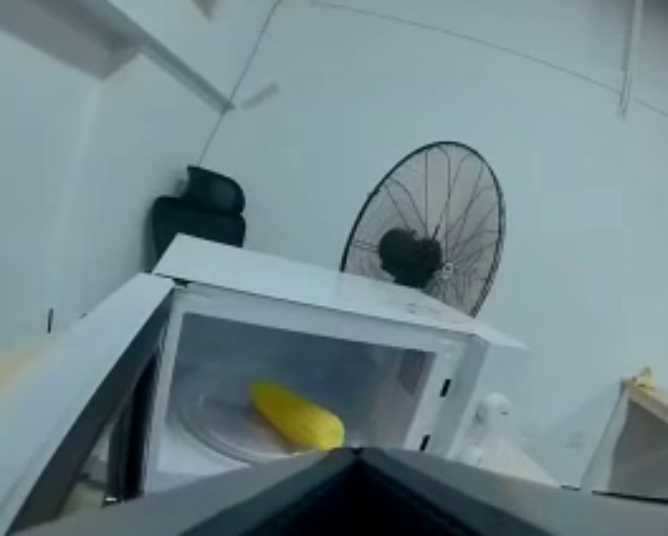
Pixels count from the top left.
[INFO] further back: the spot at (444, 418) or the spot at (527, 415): The spot at (527, 415).
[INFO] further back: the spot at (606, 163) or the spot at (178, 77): The spot at (606, 163).
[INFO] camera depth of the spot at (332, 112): 1.69 metres.
